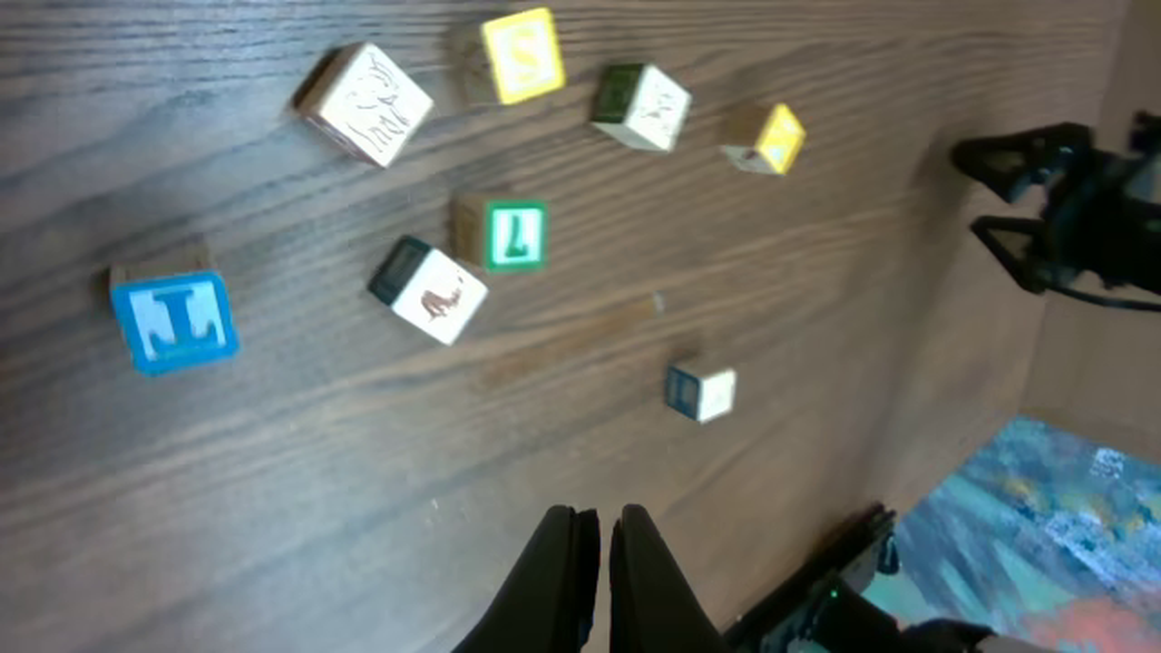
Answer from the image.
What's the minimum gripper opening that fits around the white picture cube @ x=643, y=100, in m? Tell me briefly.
That'd be about 0.045 meters.
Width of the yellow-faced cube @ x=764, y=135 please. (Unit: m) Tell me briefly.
Maybe 0.047 meters.
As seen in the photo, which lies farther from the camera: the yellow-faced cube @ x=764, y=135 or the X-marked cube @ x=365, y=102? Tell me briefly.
Probably the yellow-faced cube.
